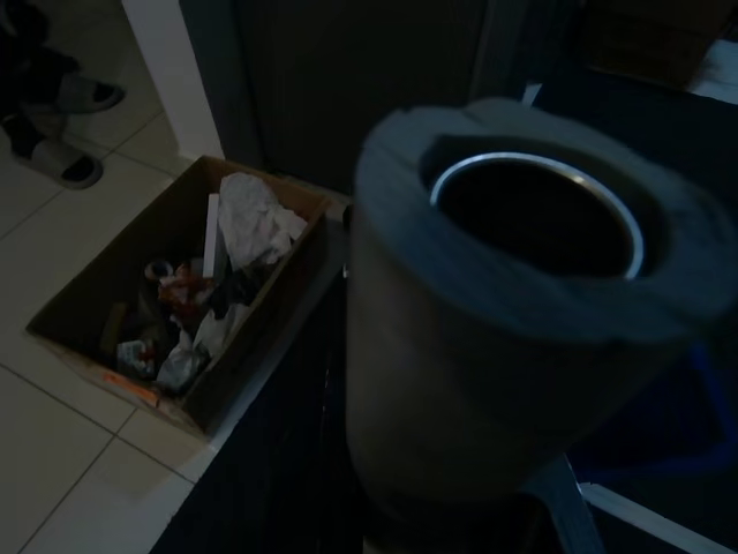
Of the point at (201, 187) and the point at (368, 470), which lies nearer to the camera? -> the point at (368, 470)
Range to the point at (292, 307) (cm)? -> 94.9 cm
Work out how far the point at (266, 321) is from the camera's viewpoint. In cm, please. -> 85.9 cm
